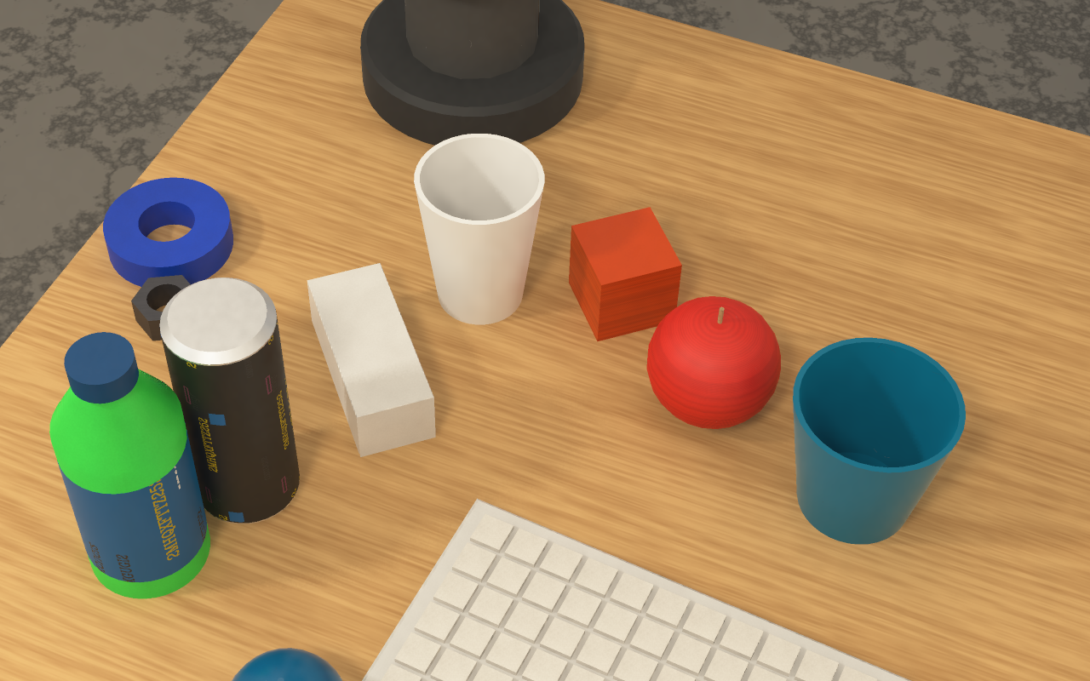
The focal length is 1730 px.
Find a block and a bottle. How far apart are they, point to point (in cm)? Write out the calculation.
Block: pixel (371, 360), depth ≈ 90.3 cm
Bottle: pixel (129, 471), depth ≈ 77.0 cm
Offset in the image plane ≈ 10.6 cm
Depth offset = 90.3 − 77.0 = 13.3 cm
Total distance = √(offset in the image plane² + depth offset²) = √(10.6² + 13.3²) = 17.0 cm
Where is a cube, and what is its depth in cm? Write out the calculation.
Pixel: (623, 272)
Edges: (611, 216), (639, 330)
Apparent size = √((639 − 611)² + (330 − 216)²) = 117 px
Physical size ≈ 6.5 cm
Distance = focal length × physical size ÷ apparent size = 1730 × 6.5 ÷ 117 = 96.1 cm
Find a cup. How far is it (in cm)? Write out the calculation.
Pixel: (874, 426)
Edges: (876, 338), (884, 539)
Apparent size = √((884 − 876)² + (539 − 338)²) = 201 px
Physical size ≈ 10.2 cm
Distance = focal length × physical size ÷ apparent size = 1730 × 10.2 ÷ 201 = 87.8 cm
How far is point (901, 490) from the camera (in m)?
0.83
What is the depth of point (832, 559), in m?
0.87
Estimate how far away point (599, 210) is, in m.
1.03
